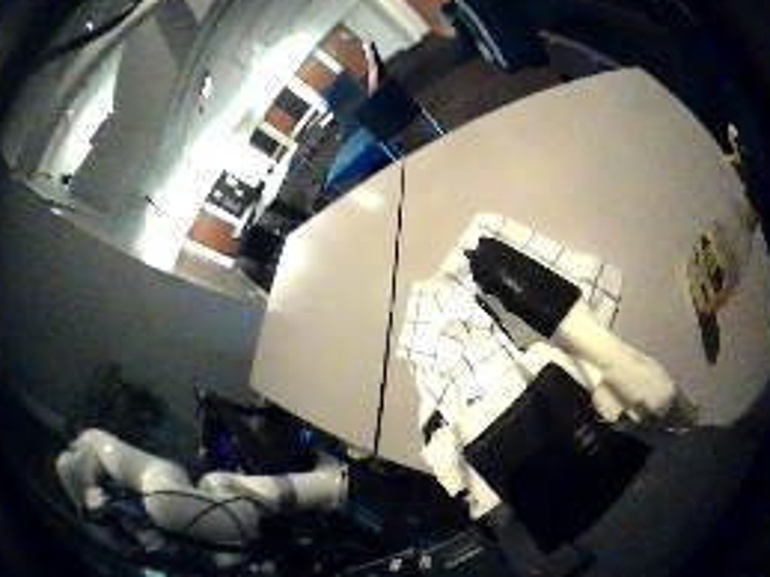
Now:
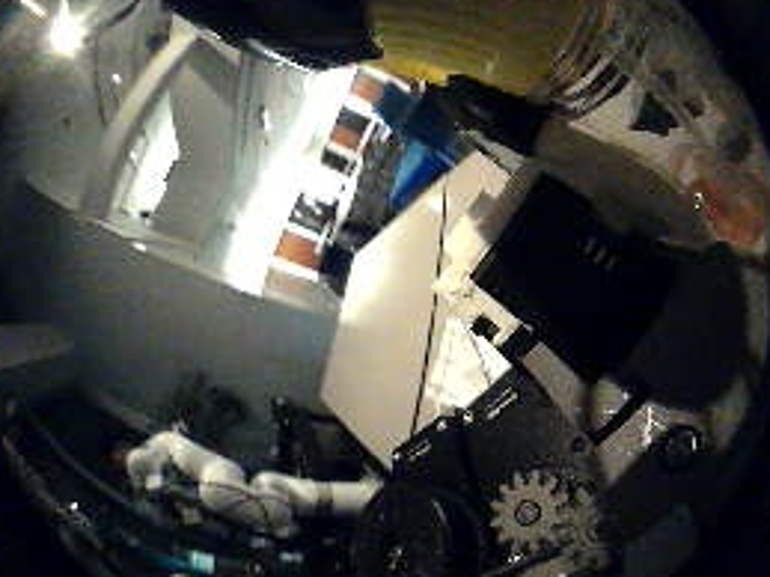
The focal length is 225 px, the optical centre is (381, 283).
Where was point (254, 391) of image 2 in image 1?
[169, 386]
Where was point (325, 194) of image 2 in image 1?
[250, 176]
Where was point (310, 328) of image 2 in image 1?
[229, 316]
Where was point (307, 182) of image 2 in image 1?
[232, 161]
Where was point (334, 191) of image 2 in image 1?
[260, 173]
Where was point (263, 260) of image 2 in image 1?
[175, 241]
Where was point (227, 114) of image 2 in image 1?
[171, 75]
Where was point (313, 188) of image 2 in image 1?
[238, 168]
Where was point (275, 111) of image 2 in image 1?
[218, 79]
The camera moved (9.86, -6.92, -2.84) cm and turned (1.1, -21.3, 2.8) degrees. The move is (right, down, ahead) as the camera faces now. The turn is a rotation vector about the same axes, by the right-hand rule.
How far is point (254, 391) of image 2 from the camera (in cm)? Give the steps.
Same point in image 1: (169, 386)
Lens distortion: too large to triangulate
Depth by eye ≈ 192.3 cm
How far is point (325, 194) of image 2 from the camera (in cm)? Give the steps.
Same point in image 1: (250, 176)
Lens distortion: too large to triangulate
Depth by eye ≈ 551.2 cm
